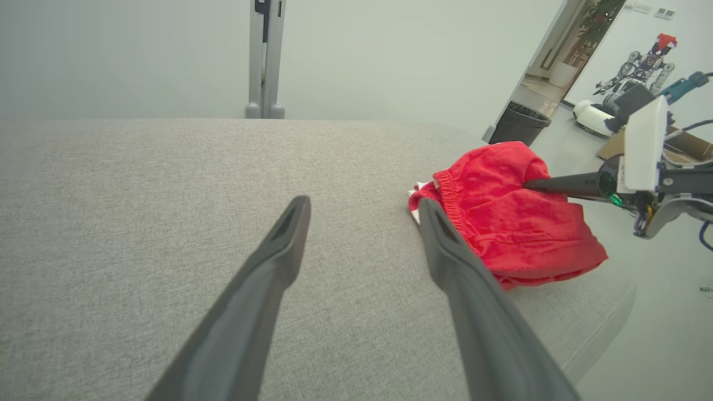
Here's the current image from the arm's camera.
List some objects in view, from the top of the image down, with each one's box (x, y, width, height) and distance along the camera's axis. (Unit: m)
- green potted plant: [549, 0, 76, 87], 3.445 m
- white plant pot: [549, 62, 29, 26], 3.844 m
- black trash bin: [489, 102, 62, 44], 1.222 m

